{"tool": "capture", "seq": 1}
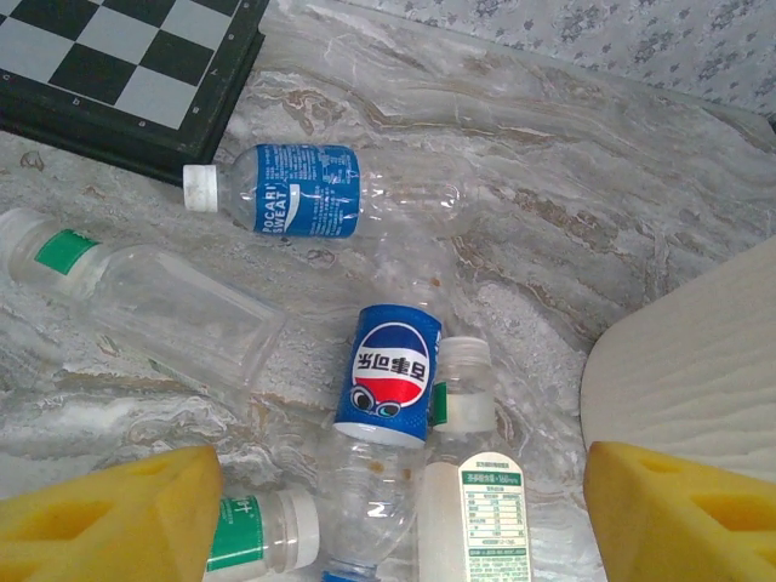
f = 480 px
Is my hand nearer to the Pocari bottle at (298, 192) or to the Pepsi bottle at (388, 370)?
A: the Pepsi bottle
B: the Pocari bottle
A
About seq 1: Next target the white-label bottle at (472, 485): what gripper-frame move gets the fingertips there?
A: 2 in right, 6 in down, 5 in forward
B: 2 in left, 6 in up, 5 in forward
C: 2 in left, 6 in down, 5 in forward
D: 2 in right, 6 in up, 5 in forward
A
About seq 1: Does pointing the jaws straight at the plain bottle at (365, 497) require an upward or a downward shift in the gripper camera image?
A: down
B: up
A
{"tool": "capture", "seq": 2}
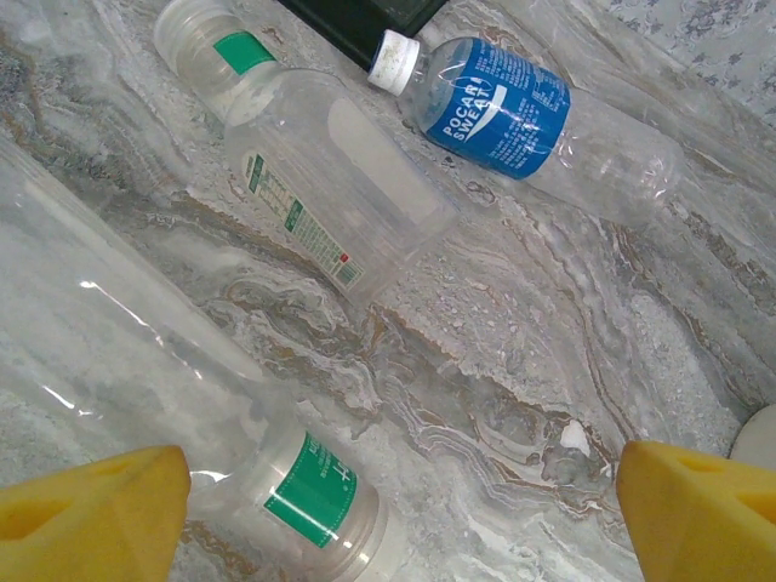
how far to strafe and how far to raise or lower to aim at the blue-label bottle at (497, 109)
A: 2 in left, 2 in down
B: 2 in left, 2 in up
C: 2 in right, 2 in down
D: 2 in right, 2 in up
D
